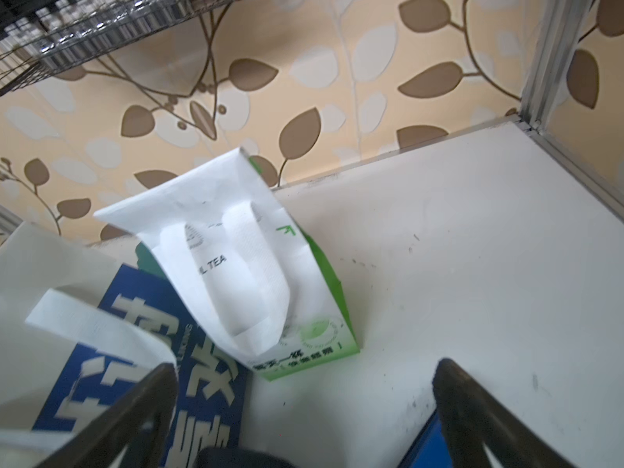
Q1. distance from camera to the green-and-white bag at (284,292) (mm)? Use a full sentence.
A1. The scene depth at the green-and-white bag at (284,292) is 230 mm.

Q2. distance from camera to the surface at (350,425) (mm)? Use a full sentence.
A2. The scene depth at the surface at (350,425) is 287 mm.

Q3. distance from camera to the surface at (513,169) (mm)? Use a full sentence.
A3. The scene depth at the surface at (513,169) is 433 mm.

Q4. distance from camera to the surface at (178,165) (mm)? Use a full sentence.
A4. The scene depth at the surface at (178,165) is 554 mm.

Q5. distance from camera to the surface at (595,29) (mm)? Use a full sentence.
A5. The scene depth at the surface at (595,29) is 356 mm.

